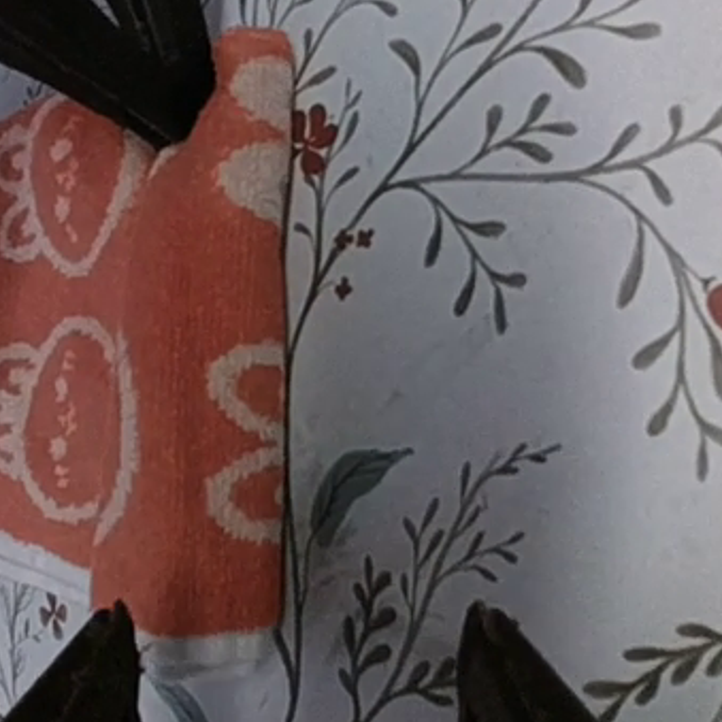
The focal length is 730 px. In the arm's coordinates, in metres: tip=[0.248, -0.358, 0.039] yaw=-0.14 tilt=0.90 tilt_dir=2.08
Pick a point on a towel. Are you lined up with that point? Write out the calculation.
Towel: at (69, 307)
Where the gripper would land if it went straight down: (412, 601)
Offset right in the image ≈ -0.086 m
Offset up in the image ≈ 0.061 m
Image right, in the arm's axes = (cos(yaw), sin(yaw)) = (cos(-0.14), sin(-0.14)) = (0.990, -0.140)
Image up, in the arm's axes = (-sin(yaw), cos(yaw)) = (0.140, 0.990)
Move = offset right * image right + offset up * image up = -0.086 * (0.990, -0.140) + 0.061 * (0.140, 0.990) = (-0.077, 0.072) m
Goal = tip + move = (0.248, -0.358) + (-0.077, 0.072) = (0.171, -0.286) m
Distance to move = sqrt((-0.077)^2 + 0.072^2) = 0.105 m
Lined up (within 0.02 m)? 0.105 >= 0.02, so no
